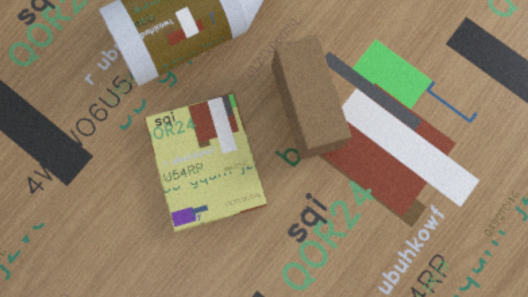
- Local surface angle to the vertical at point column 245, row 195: 90°
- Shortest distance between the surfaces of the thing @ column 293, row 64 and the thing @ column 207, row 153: 3.2cm
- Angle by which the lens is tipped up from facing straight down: 11°
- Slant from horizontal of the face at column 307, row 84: 0°
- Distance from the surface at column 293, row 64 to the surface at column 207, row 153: 8.4cm
